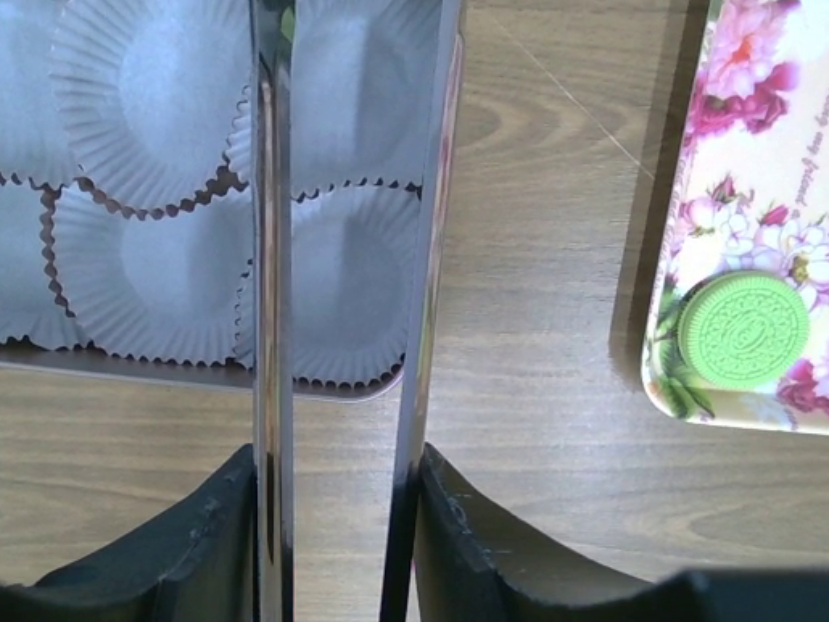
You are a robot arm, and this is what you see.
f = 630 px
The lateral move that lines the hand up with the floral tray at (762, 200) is 15 cm right.
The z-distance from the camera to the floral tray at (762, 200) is 23 cm.
